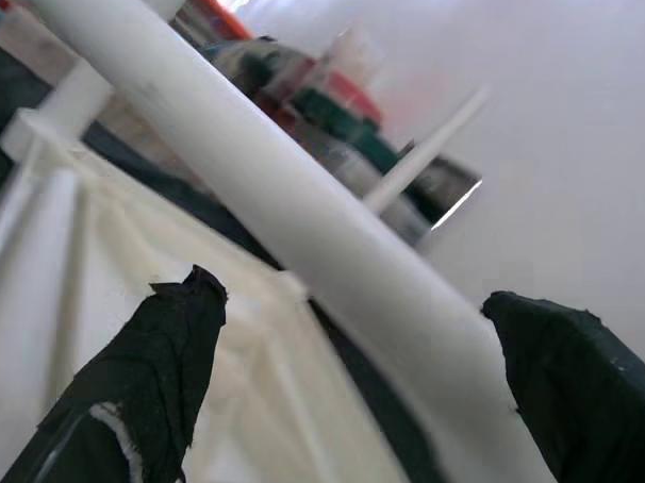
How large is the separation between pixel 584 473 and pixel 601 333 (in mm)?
23

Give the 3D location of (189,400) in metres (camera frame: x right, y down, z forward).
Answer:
(-0.024, 0.029, 0.078)

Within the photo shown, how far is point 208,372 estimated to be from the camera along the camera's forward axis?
0.293 ft

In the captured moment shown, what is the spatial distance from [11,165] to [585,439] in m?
0.427

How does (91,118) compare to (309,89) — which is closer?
(91,118)

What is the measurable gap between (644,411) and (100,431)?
2.89 inches

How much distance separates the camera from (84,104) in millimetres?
390

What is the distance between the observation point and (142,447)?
0.063 m

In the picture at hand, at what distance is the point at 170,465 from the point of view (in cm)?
7.2

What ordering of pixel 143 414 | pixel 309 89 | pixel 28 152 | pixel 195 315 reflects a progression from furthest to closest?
pixel 309 89 > pixel 28 152 > pixel 195 315 > pixel 143 414

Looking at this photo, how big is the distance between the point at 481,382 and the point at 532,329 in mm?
19

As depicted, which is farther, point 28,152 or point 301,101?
point 301,101

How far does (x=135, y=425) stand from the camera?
61 mm

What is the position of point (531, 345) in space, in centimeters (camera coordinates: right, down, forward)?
(4.1, 2.0, 8.4)

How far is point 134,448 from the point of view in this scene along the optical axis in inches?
2.41

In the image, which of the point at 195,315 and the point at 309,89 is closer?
the point at 195,315

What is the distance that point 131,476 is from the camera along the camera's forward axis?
0.061 m

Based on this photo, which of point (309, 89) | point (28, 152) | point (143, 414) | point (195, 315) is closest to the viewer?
point (143, 414)

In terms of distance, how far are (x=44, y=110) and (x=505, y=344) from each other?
43.5cm

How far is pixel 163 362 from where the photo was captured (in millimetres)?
67

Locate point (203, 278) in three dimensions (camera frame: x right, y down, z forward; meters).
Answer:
(-0.026, 0.008, 0.096)

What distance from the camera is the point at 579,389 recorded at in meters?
0.070

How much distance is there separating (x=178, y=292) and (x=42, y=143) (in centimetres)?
36.4
